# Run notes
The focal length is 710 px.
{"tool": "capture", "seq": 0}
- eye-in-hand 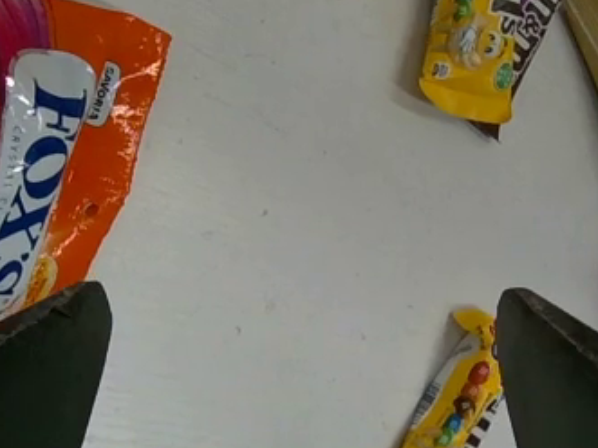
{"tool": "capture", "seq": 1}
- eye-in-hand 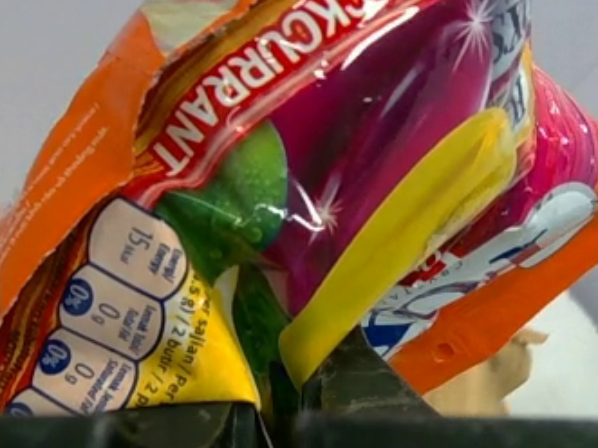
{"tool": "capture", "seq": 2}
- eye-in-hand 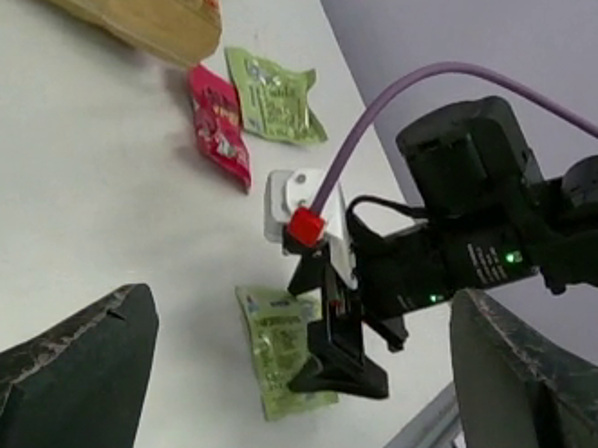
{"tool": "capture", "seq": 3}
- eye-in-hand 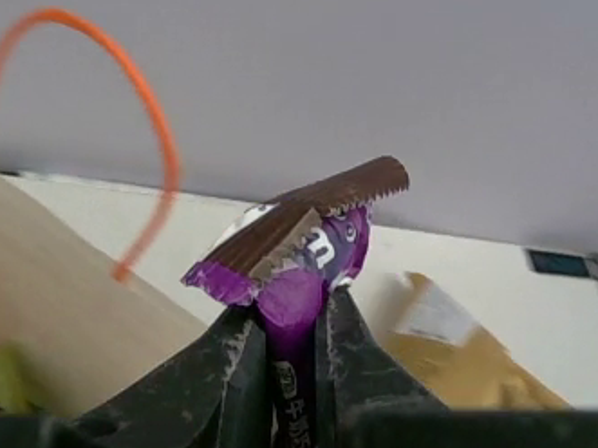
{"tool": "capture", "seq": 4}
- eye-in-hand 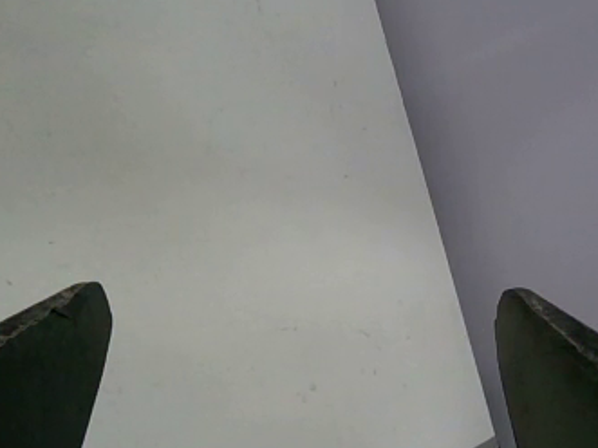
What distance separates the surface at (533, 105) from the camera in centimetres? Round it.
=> 86 centimetres
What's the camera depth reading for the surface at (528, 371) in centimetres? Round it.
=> 12 centimetres
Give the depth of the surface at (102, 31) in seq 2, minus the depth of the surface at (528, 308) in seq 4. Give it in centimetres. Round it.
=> 41 centimetres
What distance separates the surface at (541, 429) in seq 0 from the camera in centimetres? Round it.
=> 12 centimetres
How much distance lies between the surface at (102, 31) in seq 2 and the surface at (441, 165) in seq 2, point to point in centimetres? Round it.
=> 28 centimetres
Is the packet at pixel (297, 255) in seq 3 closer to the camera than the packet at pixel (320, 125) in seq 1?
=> no
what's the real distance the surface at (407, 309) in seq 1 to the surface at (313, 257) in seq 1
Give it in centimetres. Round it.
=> 6 centimetres
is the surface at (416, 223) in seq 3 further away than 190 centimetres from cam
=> no
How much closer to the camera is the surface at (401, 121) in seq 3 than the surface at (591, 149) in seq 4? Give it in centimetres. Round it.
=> 20 centimetres
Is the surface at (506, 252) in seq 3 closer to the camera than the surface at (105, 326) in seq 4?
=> no
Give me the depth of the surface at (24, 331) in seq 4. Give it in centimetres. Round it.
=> 11 centimetres
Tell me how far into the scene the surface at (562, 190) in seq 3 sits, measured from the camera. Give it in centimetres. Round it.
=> 76 centimetres
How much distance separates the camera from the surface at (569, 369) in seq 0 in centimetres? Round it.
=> 10 centimetres
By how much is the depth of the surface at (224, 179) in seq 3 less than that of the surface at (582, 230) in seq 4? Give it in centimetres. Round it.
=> 16 centimetres
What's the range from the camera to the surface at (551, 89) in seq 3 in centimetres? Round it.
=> 60 centimetres
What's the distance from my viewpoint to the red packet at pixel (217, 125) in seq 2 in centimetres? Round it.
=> 57 centimetres
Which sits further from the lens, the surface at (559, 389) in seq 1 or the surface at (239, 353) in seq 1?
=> the surface at (559, 389) in seq 1
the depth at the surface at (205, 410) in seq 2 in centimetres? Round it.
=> 48 centimetres
